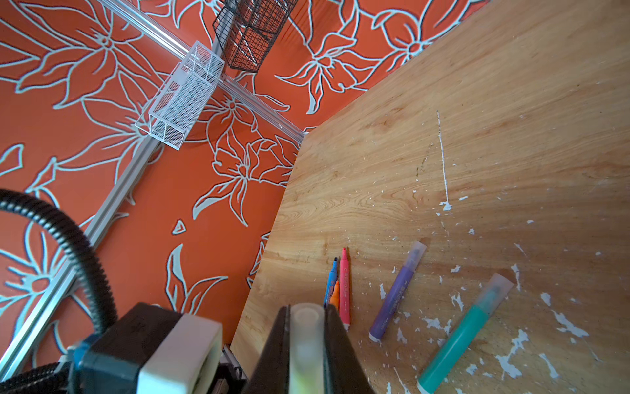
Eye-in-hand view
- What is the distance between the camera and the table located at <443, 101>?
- 37.4 centimetres
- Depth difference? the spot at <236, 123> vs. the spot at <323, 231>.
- 30.1 centimetres
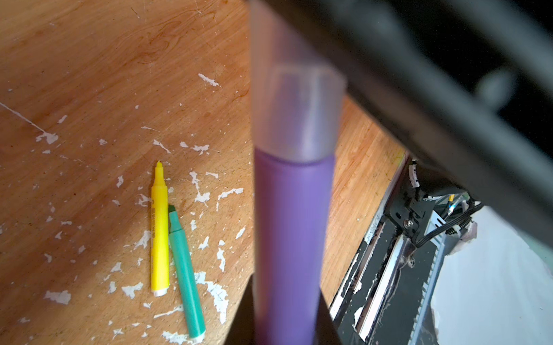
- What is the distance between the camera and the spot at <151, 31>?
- 28.6 centimetres
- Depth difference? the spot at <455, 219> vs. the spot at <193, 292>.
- 14.3 centimetres
